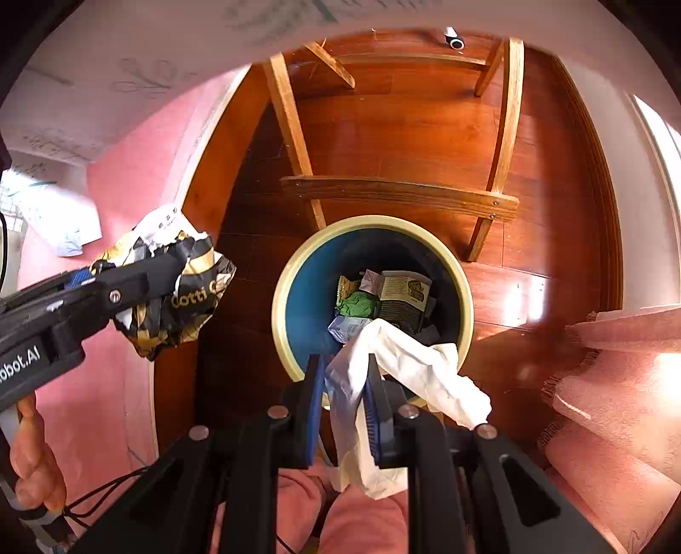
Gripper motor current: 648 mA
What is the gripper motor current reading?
648 mA
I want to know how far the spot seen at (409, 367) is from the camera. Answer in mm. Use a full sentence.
From the lens, the spot seen at (409, 367) is about 127 mm away.
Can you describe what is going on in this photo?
A gripper in the foreground is holding a crumpled white item over a round container with rubbish in it, on a reddish-brown wooden floor. On the left, a hand holds another gripper with a crumpled black, gold and white wrapper in its jaws. There is a wooden frame with legs behind the container and pink fabric on both sides.
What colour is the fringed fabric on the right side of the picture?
Pink
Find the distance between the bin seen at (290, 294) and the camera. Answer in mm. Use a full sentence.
The camera's distance to the bin seen at (290, 294) comes out to 293 mm.
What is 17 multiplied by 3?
51
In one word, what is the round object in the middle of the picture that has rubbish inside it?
Bin
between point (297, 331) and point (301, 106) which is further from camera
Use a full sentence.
Out of point (297, 331) and point (301, 106), the one further from the camera is point (301, 106).
